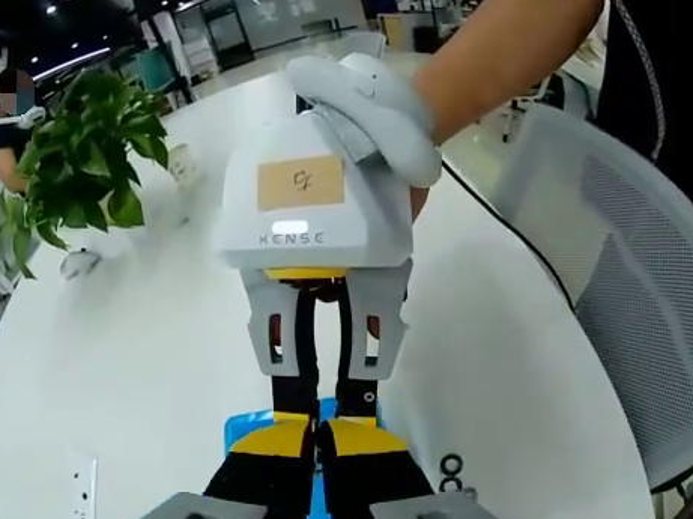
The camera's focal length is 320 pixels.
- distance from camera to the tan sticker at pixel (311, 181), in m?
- 0.088 m
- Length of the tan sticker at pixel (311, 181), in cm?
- 2.5 cm
